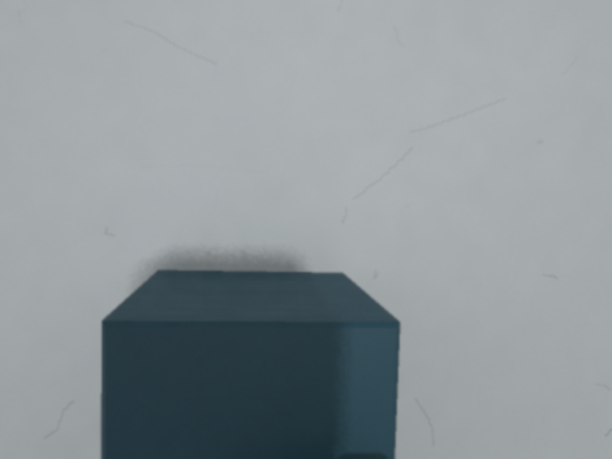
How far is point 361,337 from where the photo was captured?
0.346 ft

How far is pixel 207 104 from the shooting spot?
0.17 m

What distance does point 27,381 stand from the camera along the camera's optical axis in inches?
6.58

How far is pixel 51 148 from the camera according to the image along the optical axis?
16.4cm

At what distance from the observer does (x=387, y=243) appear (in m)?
0.17

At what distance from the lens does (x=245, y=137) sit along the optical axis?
6.63 inches

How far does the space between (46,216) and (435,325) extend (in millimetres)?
105

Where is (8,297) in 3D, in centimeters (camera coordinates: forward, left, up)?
(16.5, 7.4, -1.7)

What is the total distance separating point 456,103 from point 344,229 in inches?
1.77

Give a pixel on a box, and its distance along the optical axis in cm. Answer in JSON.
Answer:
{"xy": [235, 399], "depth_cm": 10.4}

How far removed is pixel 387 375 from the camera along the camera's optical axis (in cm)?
10.6

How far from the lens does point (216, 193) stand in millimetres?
168

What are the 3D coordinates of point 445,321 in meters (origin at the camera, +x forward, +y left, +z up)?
(0.176, -0.038, -0.025)
